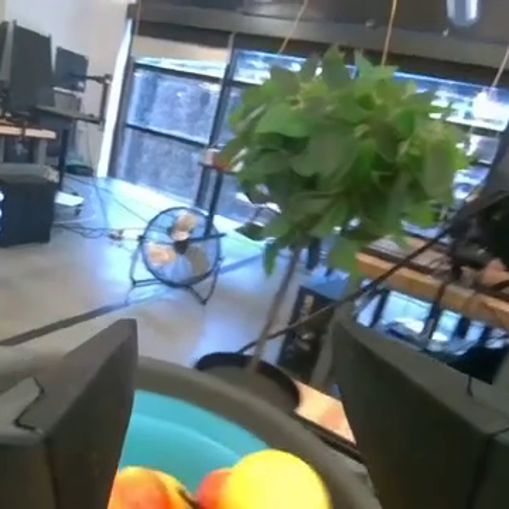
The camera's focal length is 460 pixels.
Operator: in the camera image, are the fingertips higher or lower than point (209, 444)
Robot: Higher.
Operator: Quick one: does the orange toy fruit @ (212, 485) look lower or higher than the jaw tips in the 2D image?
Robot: Lower.
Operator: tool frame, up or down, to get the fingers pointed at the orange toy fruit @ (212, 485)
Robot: down
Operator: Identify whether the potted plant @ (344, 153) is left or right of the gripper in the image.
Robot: right
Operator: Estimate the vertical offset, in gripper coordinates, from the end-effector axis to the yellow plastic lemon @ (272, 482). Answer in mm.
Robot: 82 down
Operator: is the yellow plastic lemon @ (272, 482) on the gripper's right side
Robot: Yes.
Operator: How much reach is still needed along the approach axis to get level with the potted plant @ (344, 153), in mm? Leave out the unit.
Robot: 243
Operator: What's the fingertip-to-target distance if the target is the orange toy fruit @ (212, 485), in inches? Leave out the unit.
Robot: 5.0
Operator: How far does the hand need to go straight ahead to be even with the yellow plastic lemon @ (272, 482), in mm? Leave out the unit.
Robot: 36
